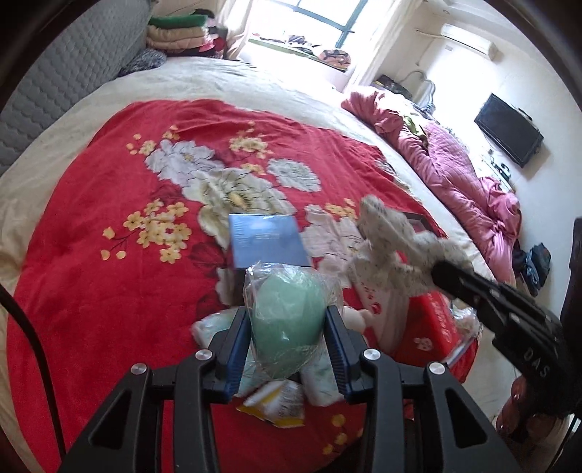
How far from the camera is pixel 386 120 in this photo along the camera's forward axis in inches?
34.25

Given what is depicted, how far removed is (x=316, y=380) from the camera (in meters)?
0.164

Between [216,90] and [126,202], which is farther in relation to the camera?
[216,90]

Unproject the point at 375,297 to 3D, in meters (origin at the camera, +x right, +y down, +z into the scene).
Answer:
(0.110, 0.054, 0.265)

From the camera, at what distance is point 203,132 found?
40.0cm

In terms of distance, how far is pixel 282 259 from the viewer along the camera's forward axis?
0.212 meters

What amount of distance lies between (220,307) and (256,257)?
0.235 ft

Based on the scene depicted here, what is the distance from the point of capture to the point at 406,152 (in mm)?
834

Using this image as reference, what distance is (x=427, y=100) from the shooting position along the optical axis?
6.736 feet

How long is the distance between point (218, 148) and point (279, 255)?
0.997 ft

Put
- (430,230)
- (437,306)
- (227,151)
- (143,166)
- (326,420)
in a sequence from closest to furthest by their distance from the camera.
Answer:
(326,420), (437,306), (143,166), (227,151), (430,230)

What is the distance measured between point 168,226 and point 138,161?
0.166 metres

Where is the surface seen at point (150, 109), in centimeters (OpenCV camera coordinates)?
(-32.3, -33.8, 36.5)

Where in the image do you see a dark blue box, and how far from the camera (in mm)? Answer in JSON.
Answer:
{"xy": [265, 242], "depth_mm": 220}

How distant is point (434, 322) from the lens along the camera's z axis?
202mm

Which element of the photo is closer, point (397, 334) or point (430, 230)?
point (397, 334)

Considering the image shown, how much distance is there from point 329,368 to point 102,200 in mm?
345

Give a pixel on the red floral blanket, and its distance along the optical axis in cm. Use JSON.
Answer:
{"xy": [109, 291], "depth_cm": 17.2}

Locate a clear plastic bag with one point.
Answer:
(287,320)

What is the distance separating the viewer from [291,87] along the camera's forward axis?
3.271ft
